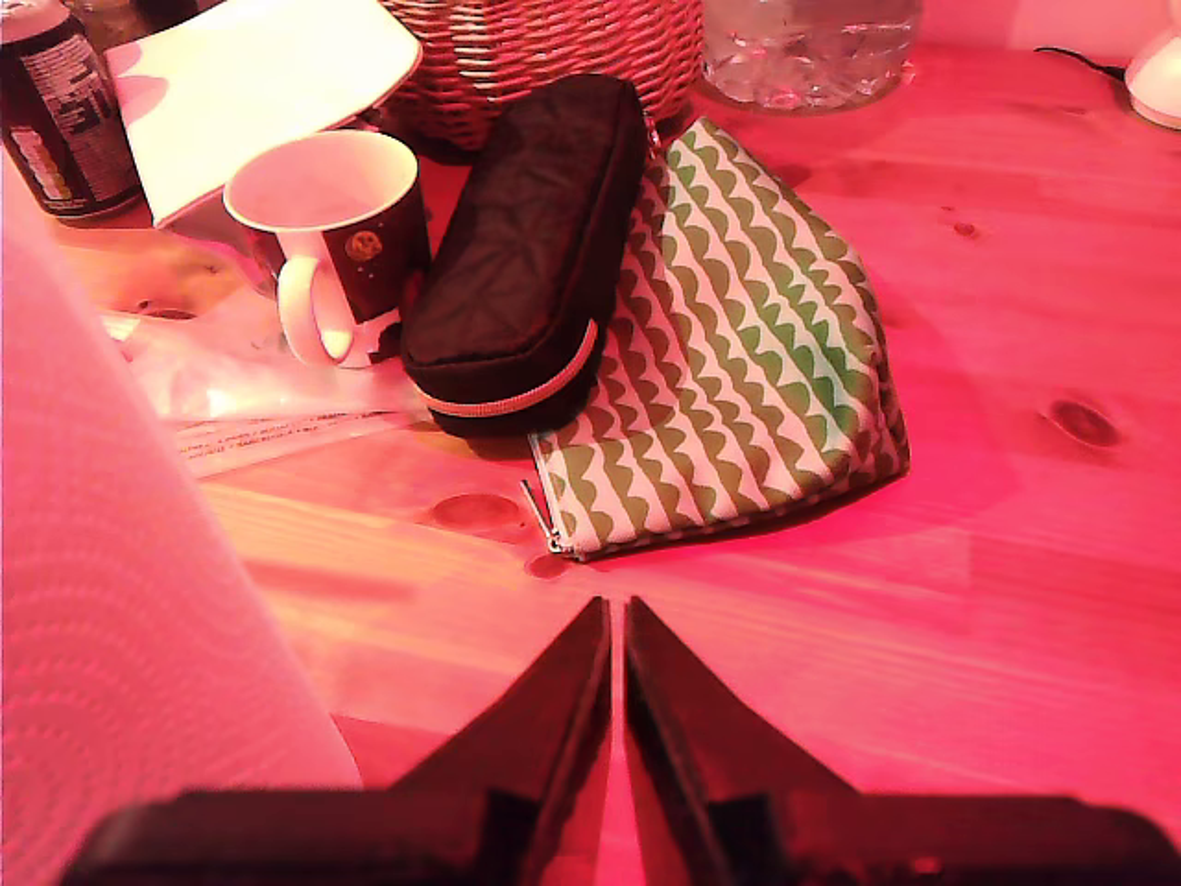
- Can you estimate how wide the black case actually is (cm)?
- 8.0 centimetres
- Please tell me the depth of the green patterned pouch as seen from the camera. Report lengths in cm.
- 35.3 centimetres
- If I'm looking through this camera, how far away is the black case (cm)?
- 34.7 centimetres
